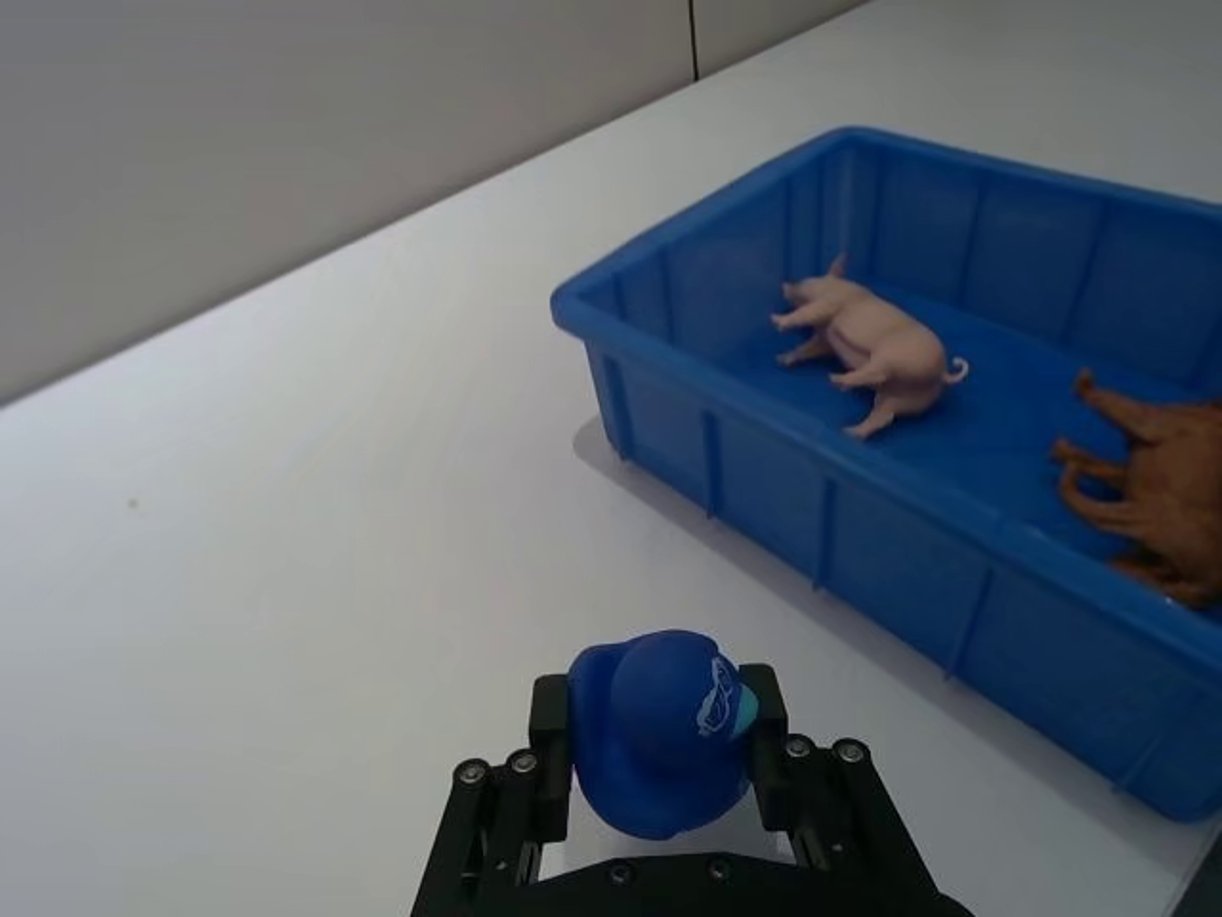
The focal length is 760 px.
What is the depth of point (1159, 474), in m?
0.22
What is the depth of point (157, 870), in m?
0.20
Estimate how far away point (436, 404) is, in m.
0.34
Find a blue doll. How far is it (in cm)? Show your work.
Location: (659, 736)
Edges: (660, 631), (672, 835)
Size in the image = sqrt((672 - 660)**2 + (835 - 631)**2) = 204 px
Actual size ~ 4.4 cm
Distance = focal length * actual size / size in the image = 760 * 4.4 / 204 = 16.4 cm
